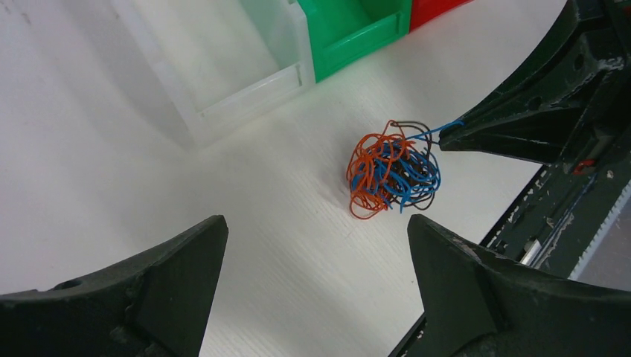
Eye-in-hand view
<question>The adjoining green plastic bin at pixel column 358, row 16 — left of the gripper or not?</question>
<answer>No.</answer>
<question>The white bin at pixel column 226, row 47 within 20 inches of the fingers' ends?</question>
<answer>Yes.</answer>
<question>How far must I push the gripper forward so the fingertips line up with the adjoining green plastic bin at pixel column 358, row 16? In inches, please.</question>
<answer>11.1 inches.</answer>
